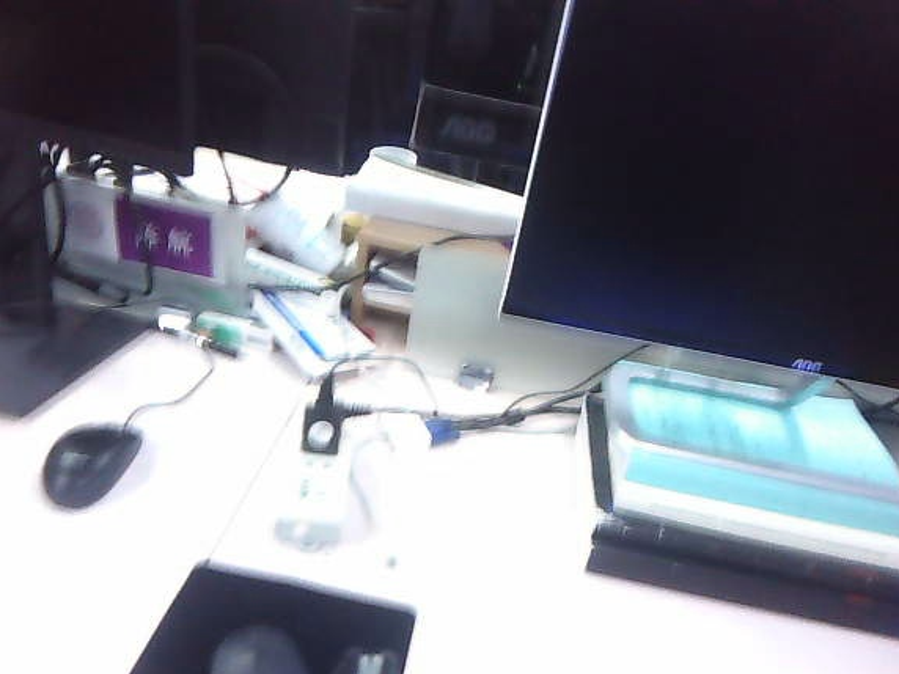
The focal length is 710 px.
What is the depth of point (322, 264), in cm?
92.6
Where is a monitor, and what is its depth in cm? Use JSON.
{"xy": [728, 184], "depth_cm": 54.8}
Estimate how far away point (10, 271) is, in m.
0.782
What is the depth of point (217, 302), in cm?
85.4
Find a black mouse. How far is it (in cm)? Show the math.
Pixel: (88, 459)
Edge pixels: (59, 503), (111, 424)
Size in pixels = √((111 − 59)² + (503 − 424)²) = 95 px
Physical size ≈ 8.2 cm
Depth = focal length × physical size ÷ size in pixels = 710 × 8.2 ÷ 95 = 61.3 cm
